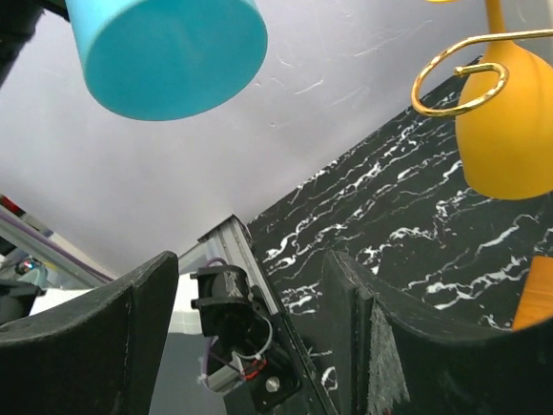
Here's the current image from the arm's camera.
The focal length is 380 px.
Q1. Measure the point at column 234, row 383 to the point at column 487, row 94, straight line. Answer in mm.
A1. 487

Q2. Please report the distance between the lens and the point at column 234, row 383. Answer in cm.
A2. 52.3

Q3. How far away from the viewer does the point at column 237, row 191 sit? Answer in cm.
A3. 76.4

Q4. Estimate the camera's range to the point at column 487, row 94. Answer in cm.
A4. 17.3

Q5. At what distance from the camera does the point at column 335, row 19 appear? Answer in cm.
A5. 64.9

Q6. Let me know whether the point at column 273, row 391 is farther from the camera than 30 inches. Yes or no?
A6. no

